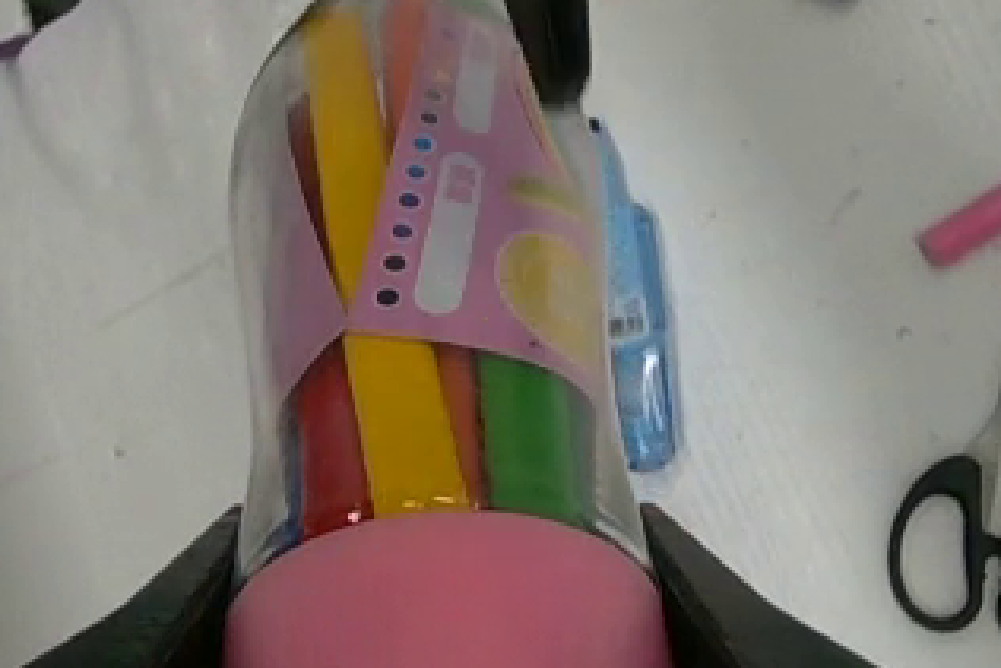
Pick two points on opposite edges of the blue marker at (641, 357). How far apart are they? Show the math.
Actual size ≈ 9.1 cm
Edge pixels: (629, 185), (650, 470)
Size in pixels = √((650 − 629)² + (470 − 185)²) = 286 px
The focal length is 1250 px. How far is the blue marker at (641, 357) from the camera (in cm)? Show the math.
Distance from the camera = focal length × actual size ÷ size in pixels = 1250 × 9.1 ÷ 286 = 39.8 cm
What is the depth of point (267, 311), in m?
0.140
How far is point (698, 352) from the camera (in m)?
0.394
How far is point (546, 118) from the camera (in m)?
0.161
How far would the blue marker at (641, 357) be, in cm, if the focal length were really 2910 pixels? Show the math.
Distance from the camera = focal length × actual size ÷ size in pixels = 2910 × 9.1 ÷ 286 = 92.6 cm
